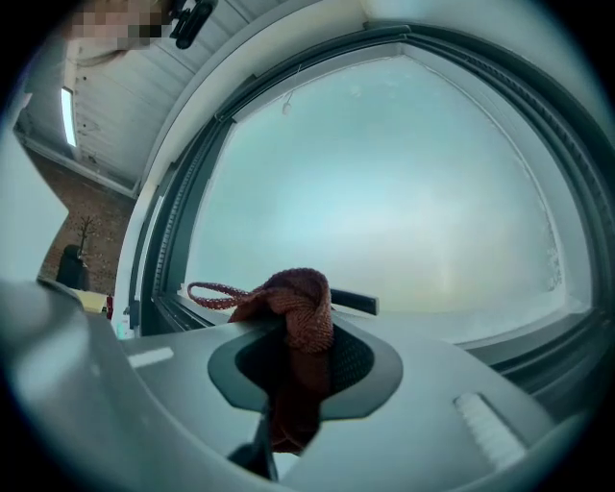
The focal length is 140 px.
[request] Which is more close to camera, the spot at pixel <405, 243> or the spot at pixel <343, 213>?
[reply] the spot at pixel <405, 243>
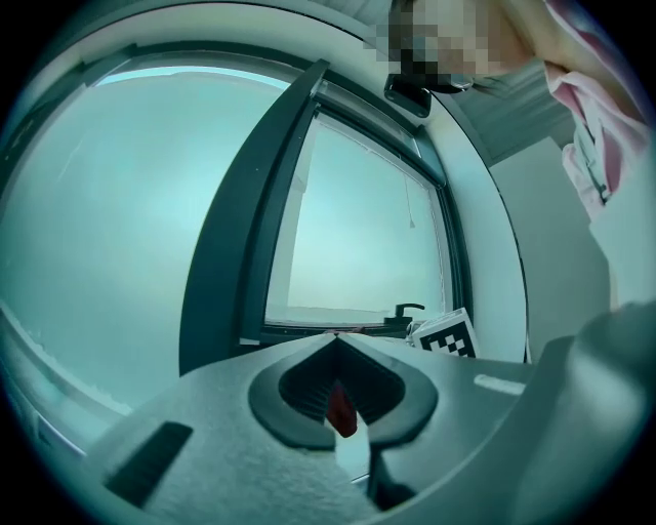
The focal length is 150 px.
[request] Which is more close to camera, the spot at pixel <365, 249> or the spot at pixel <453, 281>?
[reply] the spot at pixel <365, 249>
